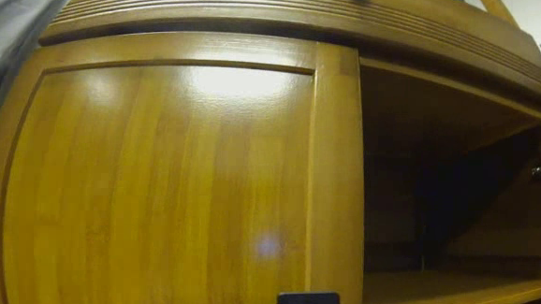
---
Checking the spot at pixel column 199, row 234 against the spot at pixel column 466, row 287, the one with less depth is the spot at pixel column 199, row 234.
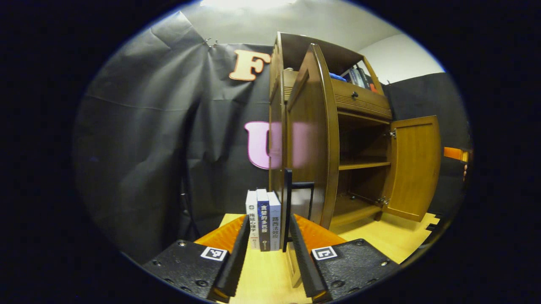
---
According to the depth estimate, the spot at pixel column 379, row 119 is 16.3 inches from the camera.
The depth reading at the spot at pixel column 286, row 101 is 14.3 inches.
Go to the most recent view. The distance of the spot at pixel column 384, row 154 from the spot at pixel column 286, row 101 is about 21.4 inches.
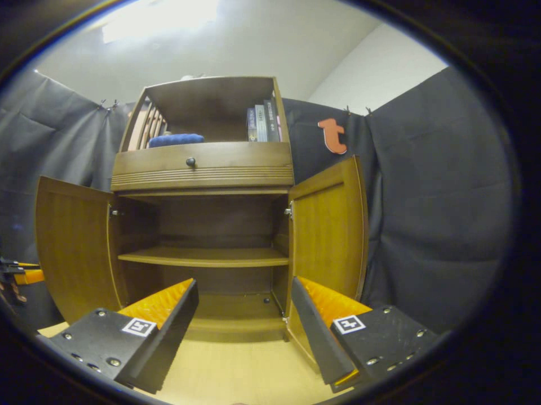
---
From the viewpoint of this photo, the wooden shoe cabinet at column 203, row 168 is 18.9 inches away.
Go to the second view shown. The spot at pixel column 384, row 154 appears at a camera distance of 18.8 inches.
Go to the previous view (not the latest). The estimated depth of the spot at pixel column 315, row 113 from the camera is 7.2 inches.
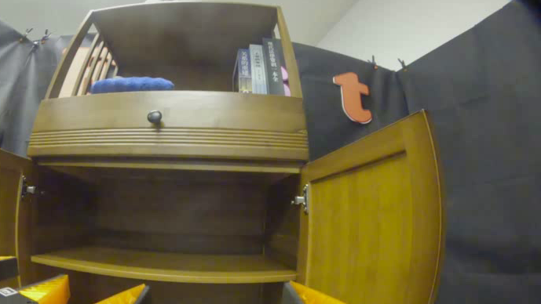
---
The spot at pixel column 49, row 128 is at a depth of 14.1 inches.
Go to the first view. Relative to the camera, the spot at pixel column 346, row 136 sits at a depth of 6.5 inches.
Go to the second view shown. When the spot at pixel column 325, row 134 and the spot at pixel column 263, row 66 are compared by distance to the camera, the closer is the spot at pixel column 325, row 134.
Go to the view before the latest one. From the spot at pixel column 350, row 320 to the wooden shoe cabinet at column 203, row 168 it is 19.9 inches.
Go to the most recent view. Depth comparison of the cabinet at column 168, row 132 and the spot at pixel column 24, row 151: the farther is the spot at pixel column 24, row 151.
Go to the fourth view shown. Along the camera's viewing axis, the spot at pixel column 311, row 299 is 4.7 inches out.
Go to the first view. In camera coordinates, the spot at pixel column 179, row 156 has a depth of 6.1 inches.
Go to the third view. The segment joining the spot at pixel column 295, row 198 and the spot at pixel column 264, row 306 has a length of 22.9 inches.
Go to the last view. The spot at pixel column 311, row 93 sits 43.3 inches from the camera.
